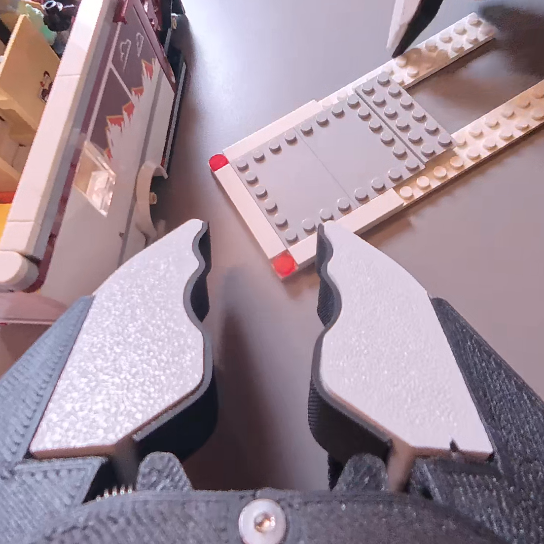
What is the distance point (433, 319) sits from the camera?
8.9 cm

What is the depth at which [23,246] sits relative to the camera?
0.095 m

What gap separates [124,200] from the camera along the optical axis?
140 mm

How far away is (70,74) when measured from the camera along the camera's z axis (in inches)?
4.47

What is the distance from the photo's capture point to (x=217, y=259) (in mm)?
162

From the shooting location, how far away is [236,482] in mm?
134

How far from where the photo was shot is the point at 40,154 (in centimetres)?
10.5

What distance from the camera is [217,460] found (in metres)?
0.137

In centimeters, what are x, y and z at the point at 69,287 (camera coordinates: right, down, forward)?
(-5.8, 0.4, 11.3)

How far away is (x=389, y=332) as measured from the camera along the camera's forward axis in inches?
3.36
